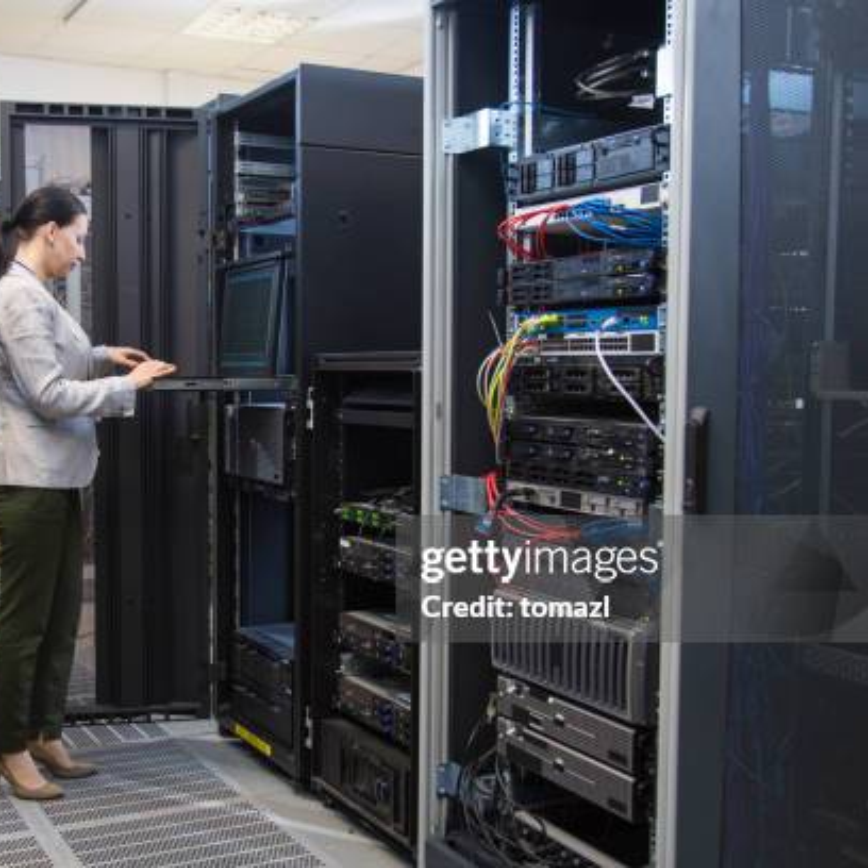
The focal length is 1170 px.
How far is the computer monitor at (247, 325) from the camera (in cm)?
304.5
